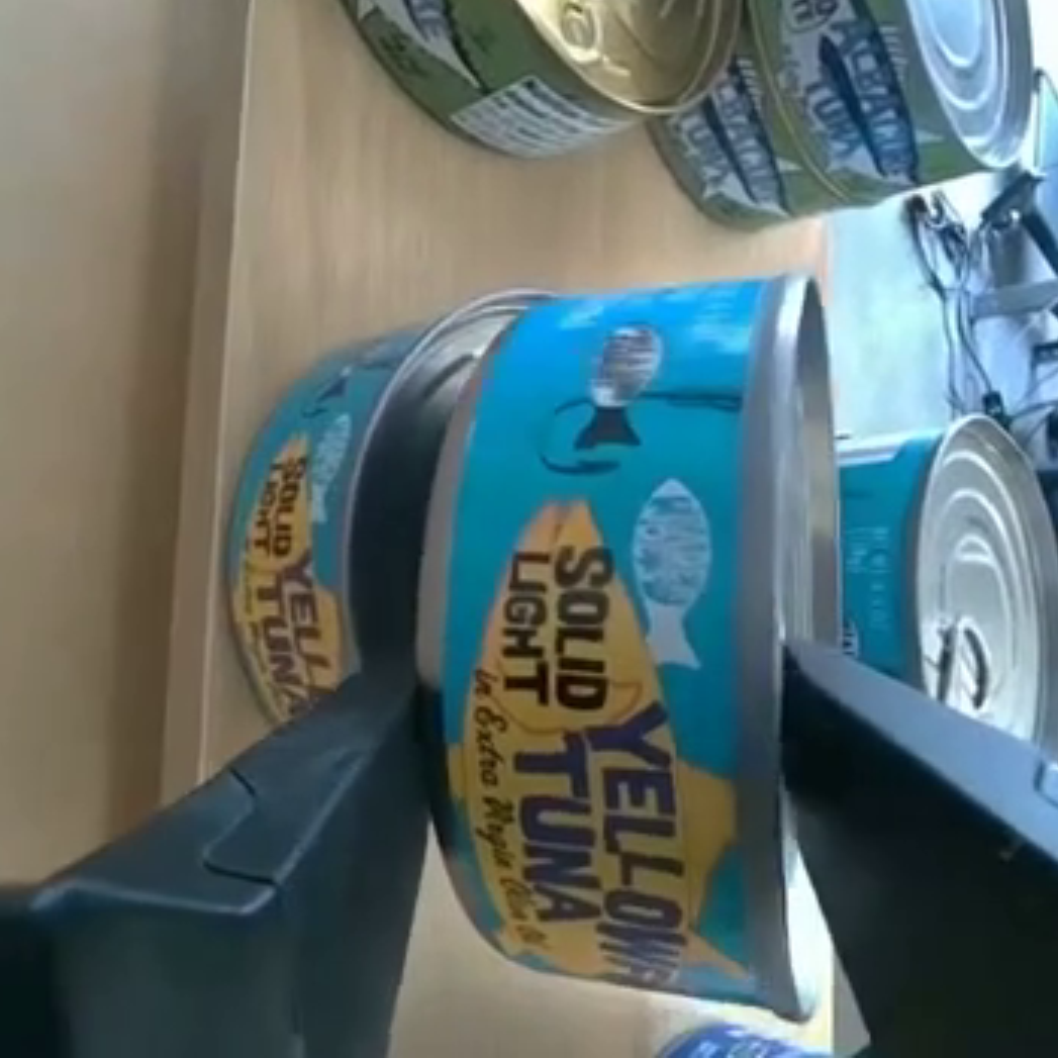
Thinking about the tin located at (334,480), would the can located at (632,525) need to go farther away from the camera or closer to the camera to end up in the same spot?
Farther
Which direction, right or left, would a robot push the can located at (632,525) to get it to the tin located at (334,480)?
Left
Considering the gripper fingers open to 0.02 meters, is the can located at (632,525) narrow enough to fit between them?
No
